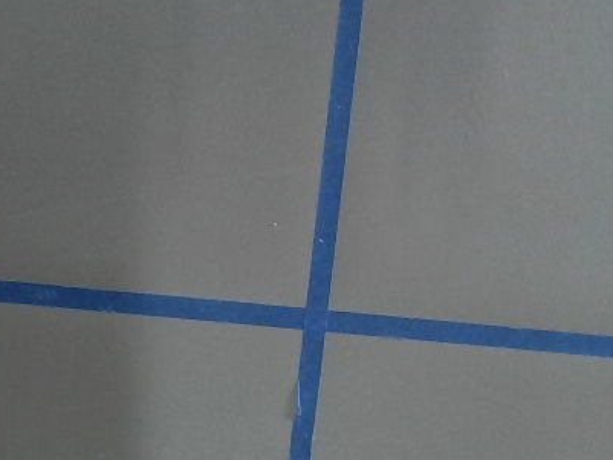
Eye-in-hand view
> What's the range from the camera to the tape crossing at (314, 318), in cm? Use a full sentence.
From the lens, the tape crossing at (314, 318) is about 31.6 cm away.
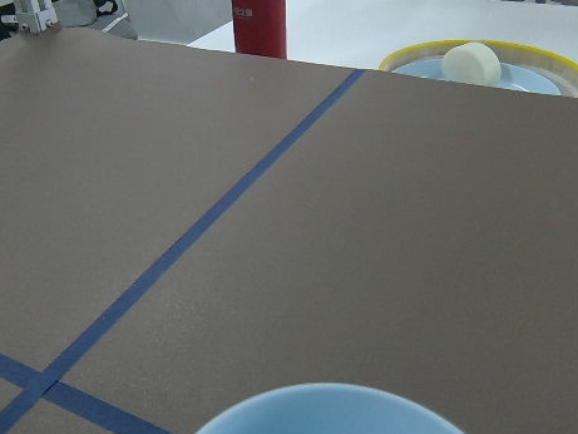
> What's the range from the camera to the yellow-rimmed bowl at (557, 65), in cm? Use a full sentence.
From the lens, the yellow-rimmed bowl at (557, 65) is about 66.4 cm away.
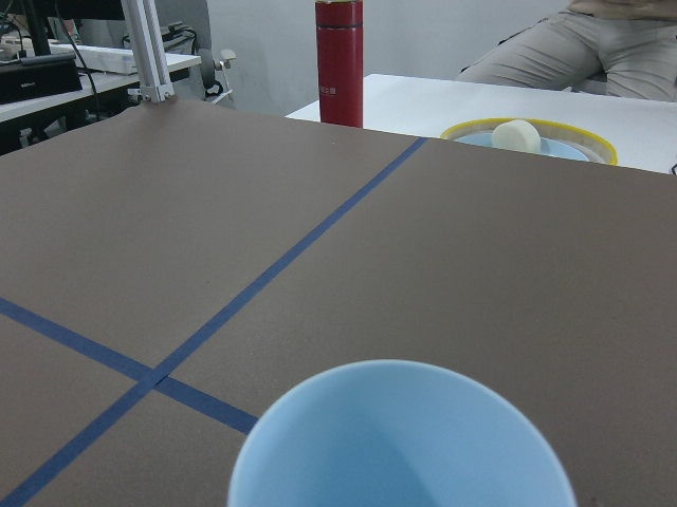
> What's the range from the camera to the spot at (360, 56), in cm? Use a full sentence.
From the lens, the spot at (360, 56) is about 66.1 cm away.
